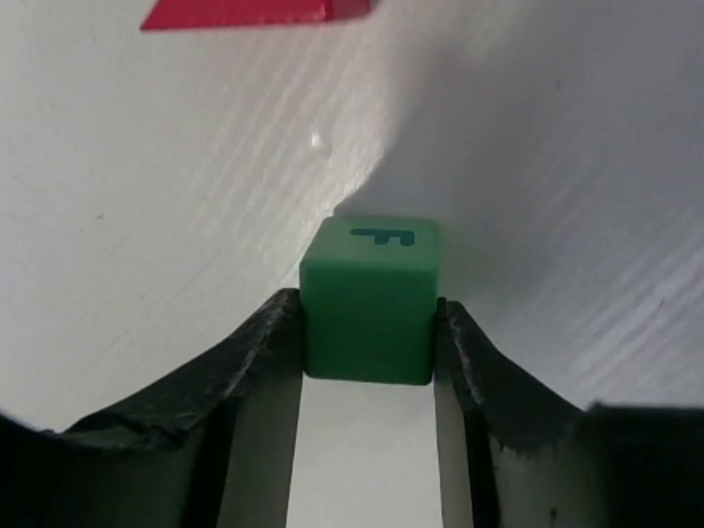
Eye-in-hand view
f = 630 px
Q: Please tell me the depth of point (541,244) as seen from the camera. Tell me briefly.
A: Somewhere near 15.2 centimetres.
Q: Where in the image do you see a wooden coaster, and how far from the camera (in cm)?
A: I can't see the wooden coaster here.
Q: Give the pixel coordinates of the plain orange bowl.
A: The camera can't see the plain orange bowl from here.
